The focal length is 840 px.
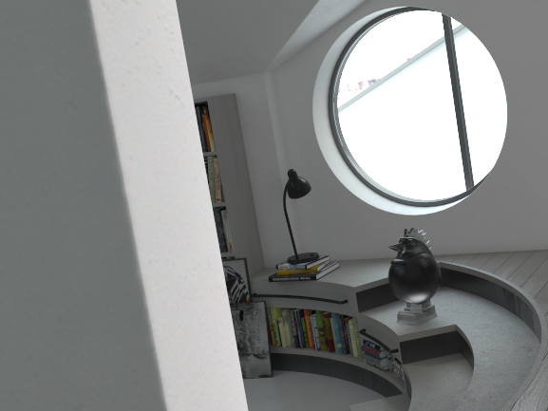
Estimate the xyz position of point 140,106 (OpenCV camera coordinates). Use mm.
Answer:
(-159, -118, 1017)

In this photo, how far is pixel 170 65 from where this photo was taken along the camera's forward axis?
1.07 metres

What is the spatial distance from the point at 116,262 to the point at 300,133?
17.7 feet

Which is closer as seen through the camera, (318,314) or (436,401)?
(436,401)

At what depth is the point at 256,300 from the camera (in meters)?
6.22

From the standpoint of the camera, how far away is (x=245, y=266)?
6.19 meters

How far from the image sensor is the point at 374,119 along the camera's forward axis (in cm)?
2634

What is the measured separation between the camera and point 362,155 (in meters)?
26.6

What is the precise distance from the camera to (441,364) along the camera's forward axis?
15.5 ft

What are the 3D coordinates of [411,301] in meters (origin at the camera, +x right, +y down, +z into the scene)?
(0.82, 0.57, 4.97)

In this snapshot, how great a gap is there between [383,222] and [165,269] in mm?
5147

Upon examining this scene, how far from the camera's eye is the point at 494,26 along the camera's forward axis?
213 inches

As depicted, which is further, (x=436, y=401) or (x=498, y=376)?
(x=436, y=401)

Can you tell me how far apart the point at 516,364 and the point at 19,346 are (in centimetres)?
355

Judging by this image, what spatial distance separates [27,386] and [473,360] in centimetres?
385

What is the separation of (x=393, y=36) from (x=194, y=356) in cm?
3711

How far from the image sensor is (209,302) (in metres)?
1.10

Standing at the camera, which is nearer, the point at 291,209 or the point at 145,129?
the point at 145,129

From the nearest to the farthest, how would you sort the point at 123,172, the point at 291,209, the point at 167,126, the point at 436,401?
the point at 123,172, the point at 167,126, the point at 436,401, the point at 291,209

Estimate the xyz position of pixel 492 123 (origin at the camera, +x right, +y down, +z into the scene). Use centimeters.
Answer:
(1098, -411, 4157)

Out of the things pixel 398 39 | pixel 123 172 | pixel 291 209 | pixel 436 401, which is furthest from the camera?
pixel 398 39

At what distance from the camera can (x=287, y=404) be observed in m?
5.52

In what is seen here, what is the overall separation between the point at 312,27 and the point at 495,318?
7.66 ft
